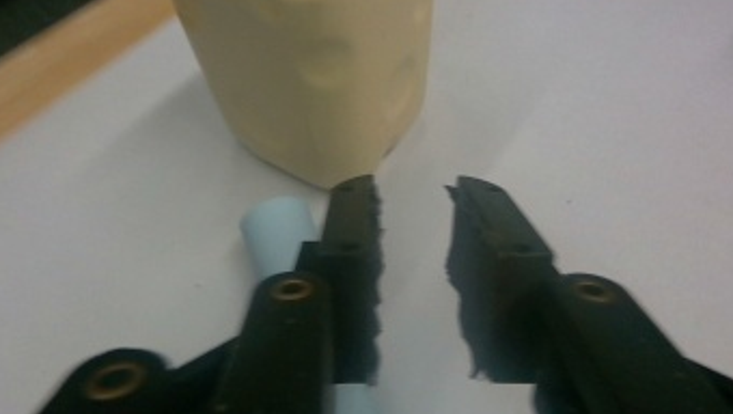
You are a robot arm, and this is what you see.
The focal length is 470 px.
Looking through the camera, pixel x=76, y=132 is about 25.6 cm away.
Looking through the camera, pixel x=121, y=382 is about 6.1 cm away.
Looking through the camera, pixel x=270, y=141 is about 21.0 cm away.
